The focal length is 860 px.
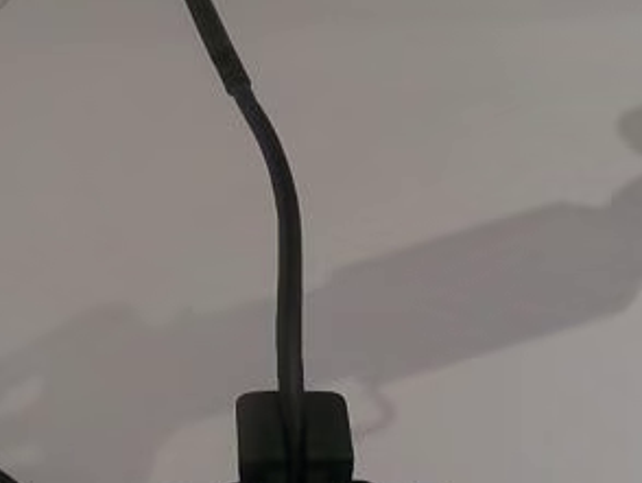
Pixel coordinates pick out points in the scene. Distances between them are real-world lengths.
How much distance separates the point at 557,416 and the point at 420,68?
24.6 cm

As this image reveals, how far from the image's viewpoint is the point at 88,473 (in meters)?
0.317

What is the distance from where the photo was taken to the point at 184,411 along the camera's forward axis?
331mm

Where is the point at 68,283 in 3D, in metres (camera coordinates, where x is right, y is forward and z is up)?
(-0.121, 0.407, -0.020)

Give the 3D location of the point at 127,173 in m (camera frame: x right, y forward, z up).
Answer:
(-0.106, 0.472, 0.037)

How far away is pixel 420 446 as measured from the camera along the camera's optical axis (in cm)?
30.5

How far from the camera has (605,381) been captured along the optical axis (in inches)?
12.46

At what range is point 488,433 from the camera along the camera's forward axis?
1.004ft

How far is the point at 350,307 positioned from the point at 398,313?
0.020 meters

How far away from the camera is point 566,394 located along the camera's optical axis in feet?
1.032

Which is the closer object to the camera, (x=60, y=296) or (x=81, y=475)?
(x=81, y=475)

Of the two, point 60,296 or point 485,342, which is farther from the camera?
point 60,296

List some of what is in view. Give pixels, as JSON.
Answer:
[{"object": "cable", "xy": [284, 258]}]

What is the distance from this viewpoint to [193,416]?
1.078 ft

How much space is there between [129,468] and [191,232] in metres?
0.139

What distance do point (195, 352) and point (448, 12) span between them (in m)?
0.289

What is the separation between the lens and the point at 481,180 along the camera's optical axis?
40.8cm

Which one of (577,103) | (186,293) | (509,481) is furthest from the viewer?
(577,103)
